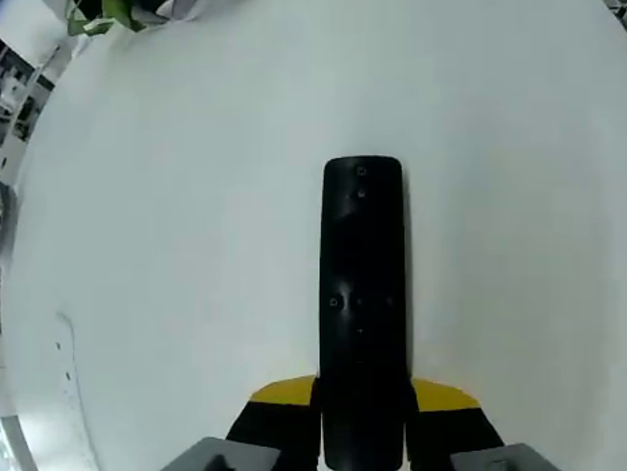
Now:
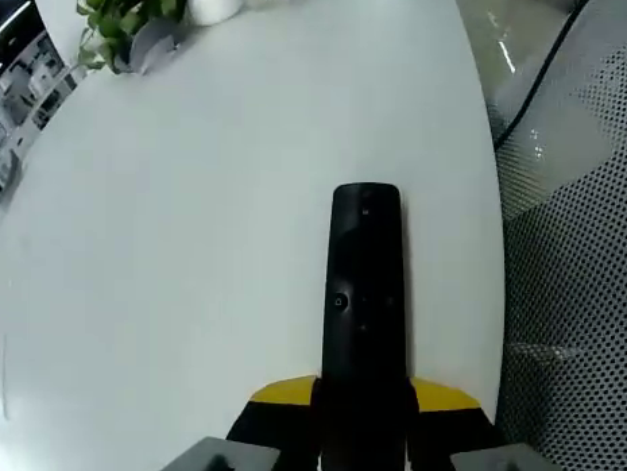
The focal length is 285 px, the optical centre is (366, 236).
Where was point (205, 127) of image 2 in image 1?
[466, 111]
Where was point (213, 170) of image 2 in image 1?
[540, 195]
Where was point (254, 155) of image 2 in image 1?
[577, 176]
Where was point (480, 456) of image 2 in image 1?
on the gripper
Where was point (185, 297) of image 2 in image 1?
[568, 369]
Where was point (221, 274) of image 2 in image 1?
[600, 330]
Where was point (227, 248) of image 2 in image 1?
[599, 302]
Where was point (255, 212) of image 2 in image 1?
[610, 254]
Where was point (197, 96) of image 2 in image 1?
[386, 48]
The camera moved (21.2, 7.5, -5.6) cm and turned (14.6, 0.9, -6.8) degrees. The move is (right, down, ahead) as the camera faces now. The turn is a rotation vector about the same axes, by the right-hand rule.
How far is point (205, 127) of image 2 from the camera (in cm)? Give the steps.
In image 1: (466, 111)
Lens distortion: too large to triangulate
Depth by eye ≈ 21.9 cm
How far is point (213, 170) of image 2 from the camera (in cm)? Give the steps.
In image 1: (540, 195)
Lens distortion: too large to triangulate
Depth by eye ≈ 19.3 cm
